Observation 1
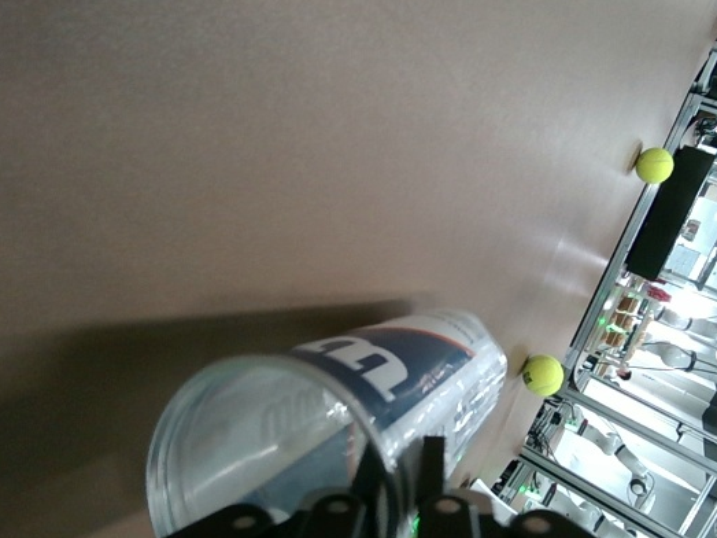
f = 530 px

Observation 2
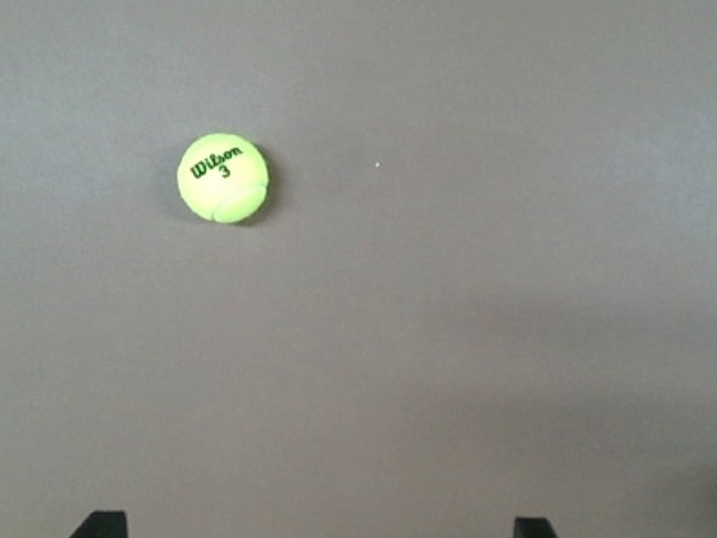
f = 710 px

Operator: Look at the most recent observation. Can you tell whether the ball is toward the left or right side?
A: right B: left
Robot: B
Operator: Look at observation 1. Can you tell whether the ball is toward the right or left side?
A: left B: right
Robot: B
